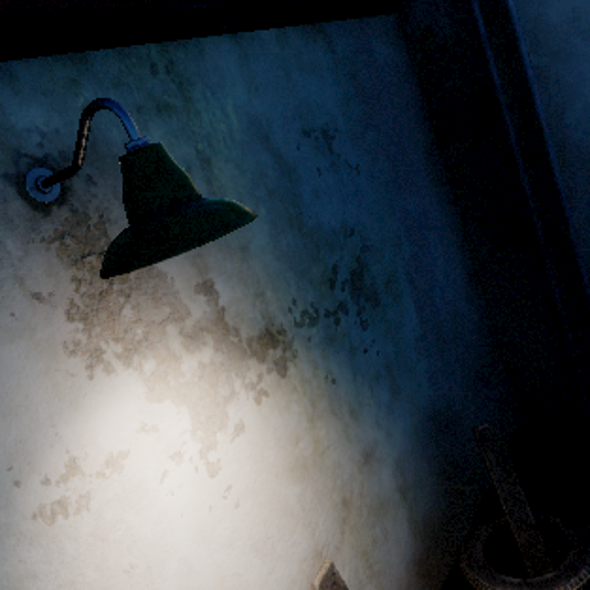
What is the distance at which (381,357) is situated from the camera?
10.9 feet

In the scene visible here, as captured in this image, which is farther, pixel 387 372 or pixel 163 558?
pixel 387 372

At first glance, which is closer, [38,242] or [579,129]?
[38,242]

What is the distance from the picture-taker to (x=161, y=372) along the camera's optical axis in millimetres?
2181

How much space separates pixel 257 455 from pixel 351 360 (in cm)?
81

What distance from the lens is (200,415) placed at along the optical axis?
7.53 ft

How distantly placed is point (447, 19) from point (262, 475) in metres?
3.09

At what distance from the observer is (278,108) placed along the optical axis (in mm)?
2900

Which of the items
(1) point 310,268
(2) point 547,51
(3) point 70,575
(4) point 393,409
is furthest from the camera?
(2) point 547,51

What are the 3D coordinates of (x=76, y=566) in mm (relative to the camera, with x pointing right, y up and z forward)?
(-664, -822, 1852)

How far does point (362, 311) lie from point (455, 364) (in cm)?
110

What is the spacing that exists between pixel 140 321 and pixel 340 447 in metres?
1.28

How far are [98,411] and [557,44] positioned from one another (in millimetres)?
3336

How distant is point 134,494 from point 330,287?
56.0 inches

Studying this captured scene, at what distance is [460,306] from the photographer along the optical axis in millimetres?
4189

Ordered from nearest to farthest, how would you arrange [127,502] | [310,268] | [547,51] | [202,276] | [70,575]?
[70,575] < [127,502] < [202,276] < [310,268] < [547,51]

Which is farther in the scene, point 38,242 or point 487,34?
point 487,34

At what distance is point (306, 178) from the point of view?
3005 mm

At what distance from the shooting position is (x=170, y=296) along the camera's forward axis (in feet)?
7.40

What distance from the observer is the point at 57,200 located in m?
1.95

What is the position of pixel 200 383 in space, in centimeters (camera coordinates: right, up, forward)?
(-36, -34, 232)

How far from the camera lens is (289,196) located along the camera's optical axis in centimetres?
288

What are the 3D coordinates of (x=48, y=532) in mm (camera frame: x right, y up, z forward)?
(-729, -700, 1799)
